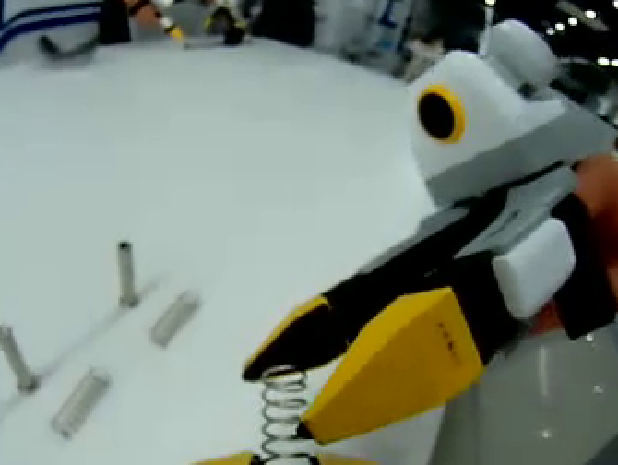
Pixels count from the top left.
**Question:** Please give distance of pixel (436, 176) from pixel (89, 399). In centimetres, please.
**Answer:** about 24.6 centimetres

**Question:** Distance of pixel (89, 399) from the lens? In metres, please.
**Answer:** about 0.209 metres

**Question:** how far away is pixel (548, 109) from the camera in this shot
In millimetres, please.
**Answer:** about 142 millimetres

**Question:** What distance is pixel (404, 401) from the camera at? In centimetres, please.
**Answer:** about 10.2 centimetres

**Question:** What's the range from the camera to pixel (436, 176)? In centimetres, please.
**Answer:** about 18.5 centimetres

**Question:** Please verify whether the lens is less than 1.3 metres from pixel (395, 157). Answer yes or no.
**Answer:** yes

